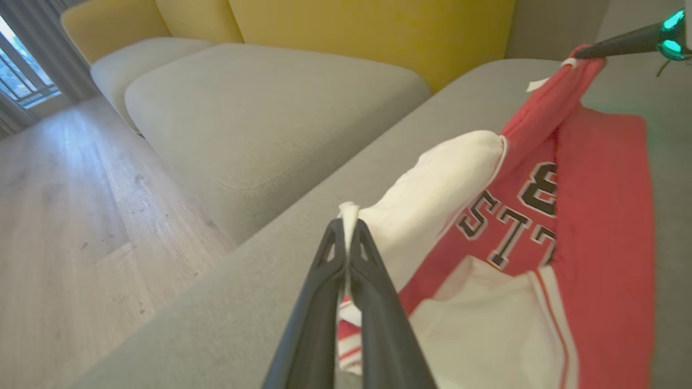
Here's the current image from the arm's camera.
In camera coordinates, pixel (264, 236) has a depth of 317 millimeters.
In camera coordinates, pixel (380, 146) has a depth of 402 millimeters.
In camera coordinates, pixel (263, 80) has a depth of 691 millimeters.
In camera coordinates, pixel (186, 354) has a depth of 224 millimeters.
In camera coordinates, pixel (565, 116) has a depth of 290 millimeters.
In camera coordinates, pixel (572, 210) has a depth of 228 millimeters.
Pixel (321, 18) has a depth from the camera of 827 millimeters.
